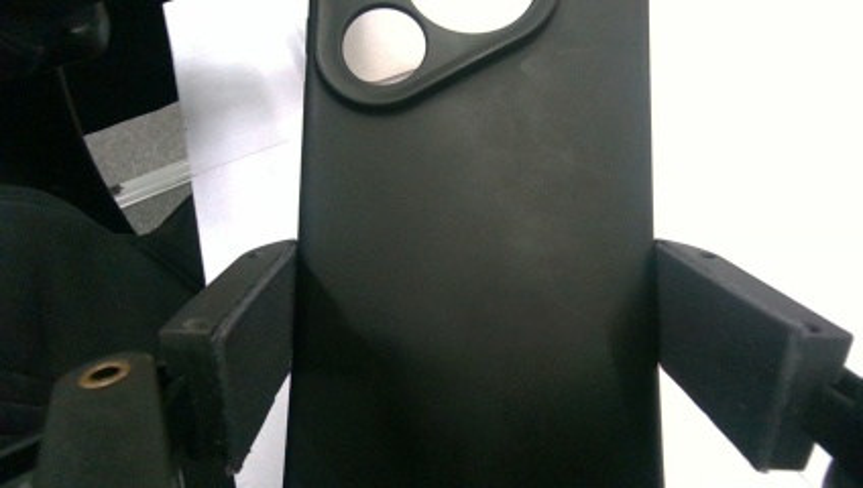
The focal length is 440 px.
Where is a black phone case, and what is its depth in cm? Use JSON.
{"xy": [475, 334], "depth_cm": 7.7}
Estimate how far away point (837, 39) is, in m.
0.30
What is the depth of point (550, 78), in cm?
8.1
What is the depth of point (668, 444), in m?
0.17
